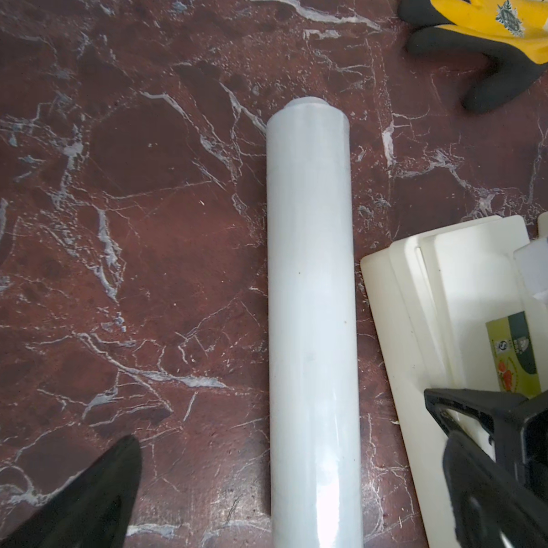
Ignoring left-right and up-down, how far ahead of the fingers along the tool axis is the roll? 11 cm
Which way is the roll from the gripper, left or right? right
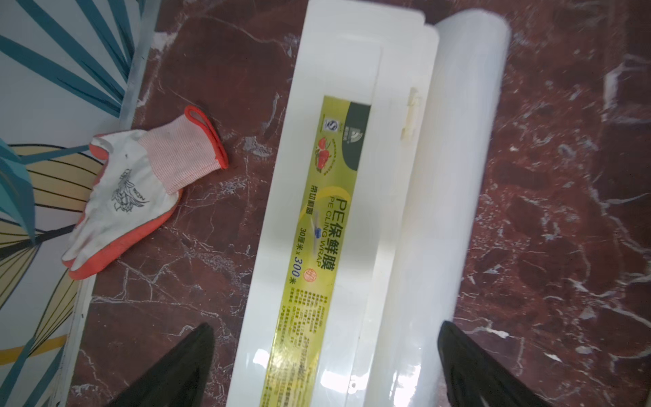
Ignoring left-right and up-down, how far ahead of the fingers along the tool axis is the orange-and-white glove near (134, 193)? 14 cm
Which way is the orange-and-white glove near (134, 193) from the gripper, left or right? left
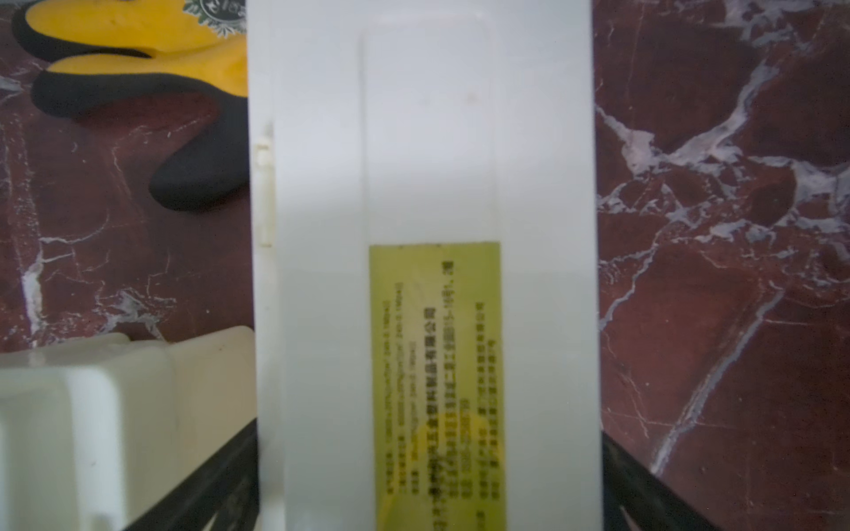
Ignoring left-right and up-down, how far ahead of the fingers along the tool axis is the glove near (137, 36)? 11 cm
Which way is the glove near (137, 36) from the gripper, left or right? left
